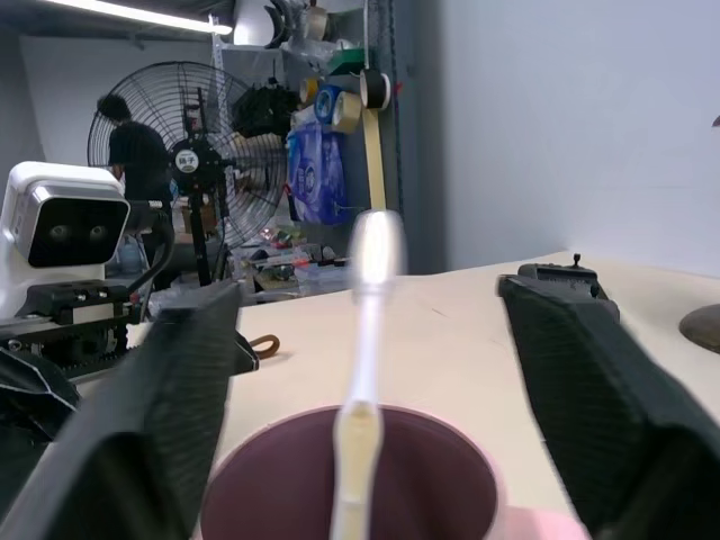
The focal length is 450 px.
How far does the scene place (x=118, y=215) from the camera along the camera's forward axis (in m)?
0.231

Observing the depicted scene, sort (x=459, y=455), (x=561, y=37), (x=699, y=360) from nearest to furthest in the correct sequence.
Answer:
(x=459, y=455) → (x=699, y=360) → (x=561, y=37)

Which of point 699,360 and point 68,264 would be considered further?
point 699,360

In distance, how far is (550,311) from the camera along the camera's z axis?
0.252 feet

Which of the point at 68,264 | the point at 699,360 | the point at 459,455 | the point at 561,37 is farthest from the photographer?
the point at 561,37

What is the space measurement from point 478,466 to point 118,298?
175mm

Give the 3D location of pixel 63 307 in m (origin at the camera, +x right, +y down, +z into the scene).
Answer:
(-0.130, 0.017, 0.197)

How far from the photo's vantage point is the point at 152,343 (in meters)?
0.069

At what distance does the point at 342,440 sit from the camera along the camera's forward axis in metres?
0.156

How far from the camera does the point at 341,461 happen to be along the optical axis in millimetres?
156

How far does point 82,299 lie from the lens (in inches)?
7.98

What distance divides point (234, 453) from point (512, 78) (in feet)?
3.075

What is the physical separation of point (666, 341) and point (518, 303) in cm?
43.9

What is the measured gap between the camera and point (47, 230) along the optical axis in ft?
0.683

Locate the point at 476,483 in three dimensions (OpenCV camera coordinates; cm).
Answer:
(4.0, 7.0, 14.6)

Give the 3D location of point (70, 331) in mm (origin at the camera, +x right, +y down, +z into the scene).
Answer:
(-126, 27, 196)

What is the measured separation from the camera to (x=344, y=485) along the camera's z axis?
0.507 feet

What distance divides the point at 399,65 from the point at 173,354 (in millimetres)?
1171

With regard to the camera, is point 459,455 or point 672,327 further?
point 672,327

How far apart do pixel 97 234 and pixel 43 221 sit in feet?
0.084

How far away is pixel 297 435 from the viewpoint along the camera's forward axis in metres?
0.164
